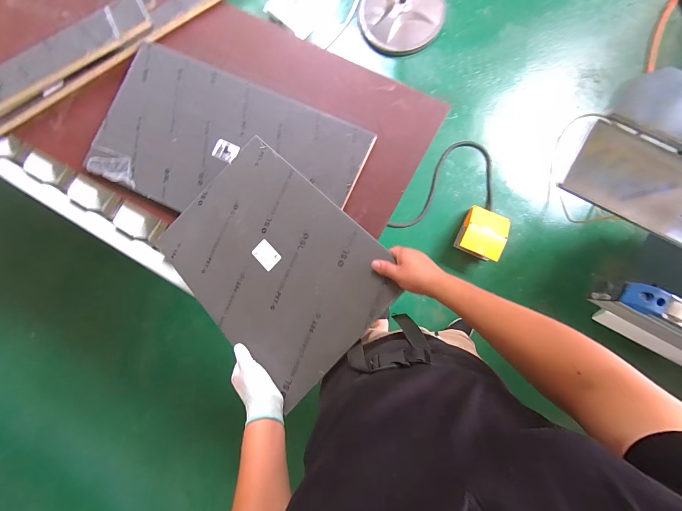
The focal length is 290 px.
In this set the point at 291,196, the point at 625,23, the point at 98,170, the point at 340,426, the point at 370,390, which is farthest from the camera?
the point at 625,23

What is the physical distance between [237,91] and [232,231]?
0.38 meters

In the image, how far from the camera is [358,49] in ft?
5.00

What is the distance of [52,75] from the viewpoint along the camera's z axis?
0.79 m

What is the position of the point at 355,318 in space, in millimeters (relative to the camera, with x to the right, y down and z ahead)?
(28, 120, 547)

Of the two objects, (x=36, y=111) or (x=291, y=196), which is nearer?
(x=291, y=196)

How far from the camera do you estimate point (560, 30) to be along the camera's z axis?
1.44m

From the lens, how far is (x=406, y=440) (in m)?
0.27

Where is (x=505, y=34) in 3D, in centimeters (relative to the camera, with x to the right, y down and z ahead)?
(83.1, -111.3, 146.6)

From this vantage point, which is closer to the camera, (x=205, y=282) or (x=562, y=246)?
(x=205, y=282)

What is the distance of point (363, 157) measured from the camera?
712mm

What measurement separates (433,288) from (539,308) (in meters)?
1.29

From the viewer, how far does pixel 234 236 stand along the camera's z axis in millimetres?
643

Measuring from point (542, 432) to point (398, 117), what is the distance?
2.268ft

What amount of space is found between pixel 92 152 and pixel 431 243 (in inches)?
50.15

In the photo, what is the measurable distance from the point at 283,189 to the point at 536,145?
1.58 meters

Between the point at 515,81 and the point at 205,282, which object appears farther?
the point at 515,81

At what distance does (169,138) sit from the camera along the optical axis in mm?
752

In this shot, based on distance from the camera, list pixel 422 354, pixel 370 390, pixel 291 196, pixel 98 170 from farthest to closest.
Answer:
pixel 98 170
pixel 291 196
pixel 422 354
pixel 370 390

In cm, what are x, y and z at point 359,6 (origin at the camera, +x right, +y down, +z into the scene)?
(9.3, -127.3, 148.7)

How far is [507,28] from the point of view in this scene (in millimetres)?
1458

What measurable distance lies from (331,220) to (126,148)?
1.982ft

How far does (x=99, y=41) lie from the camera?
0.76m
